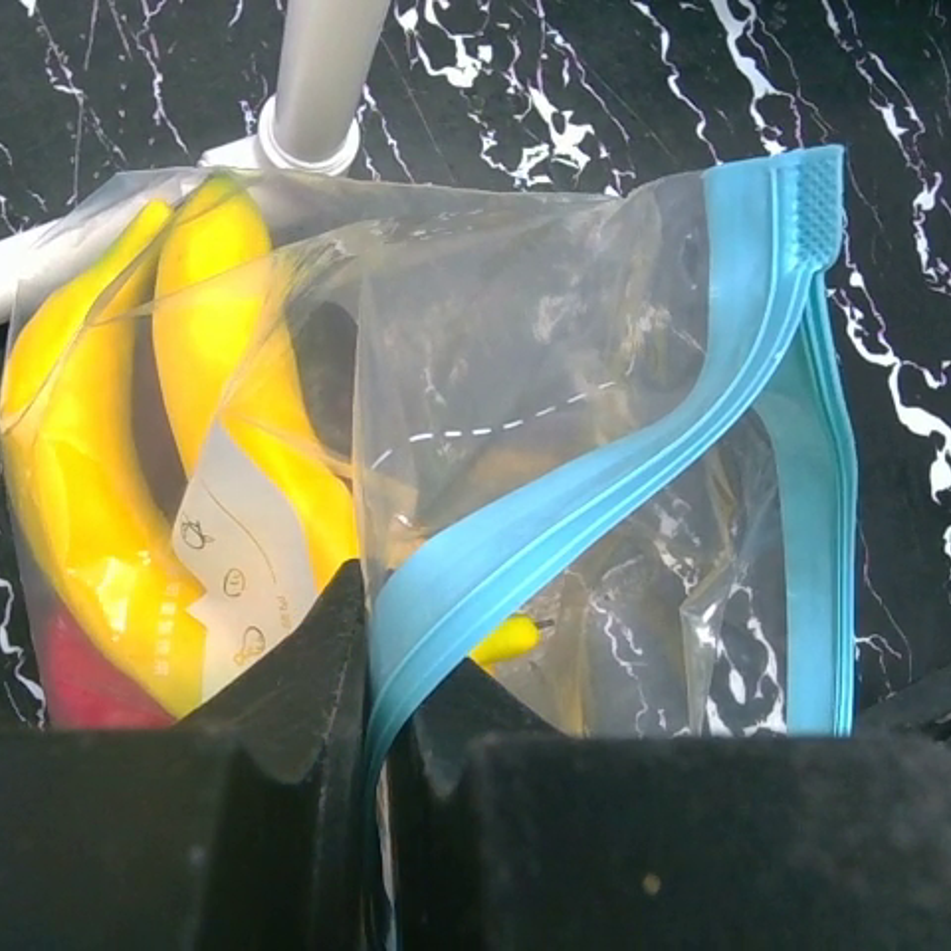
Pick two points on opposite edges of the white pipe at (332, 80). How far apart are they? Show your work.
Actual size ≈ 2.4 cm
Edges: (279, 69), (363, 87)
Apparent size = √((363 - 279)² + (87 - 69)²) = 86 px
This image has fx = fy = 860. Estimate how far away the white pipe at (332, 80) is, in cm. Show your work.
Depth = focal length · actual size / apparent size = 860 · 2.4 / 86 = 24.0 cm
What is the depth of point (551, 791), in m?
0.03
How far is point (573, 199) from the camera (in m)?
0.36
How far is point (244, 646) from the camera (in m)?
0.20
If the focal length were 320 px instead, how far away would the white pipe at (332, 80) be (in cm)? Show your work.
Depth = focal length · actual size / apparent size = 320 · 2.4 / 86 = 8.9 cm
